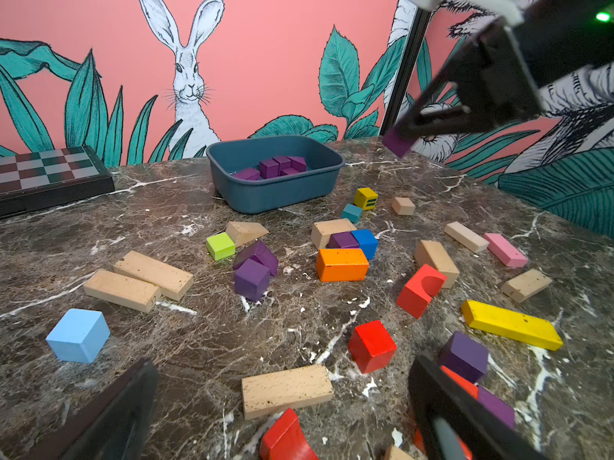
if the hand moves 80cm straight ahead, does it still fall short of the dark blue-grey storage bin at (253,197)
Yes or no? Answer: no
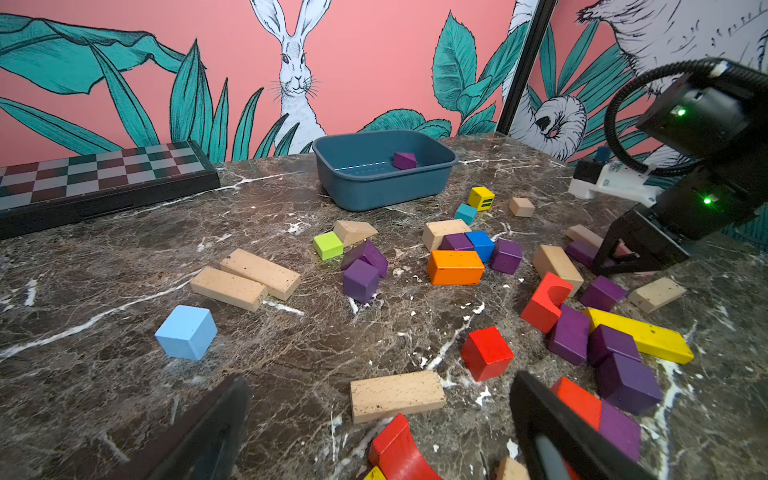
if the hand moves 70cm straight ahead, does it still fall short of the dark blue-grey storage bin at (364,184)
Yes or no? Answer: no
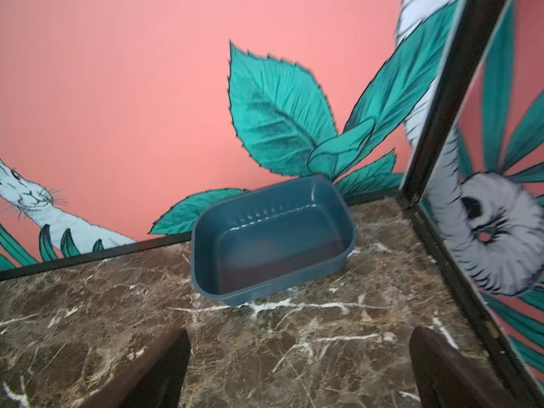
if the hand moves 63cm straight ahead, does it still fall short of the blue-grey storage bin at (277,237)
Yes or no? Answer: no
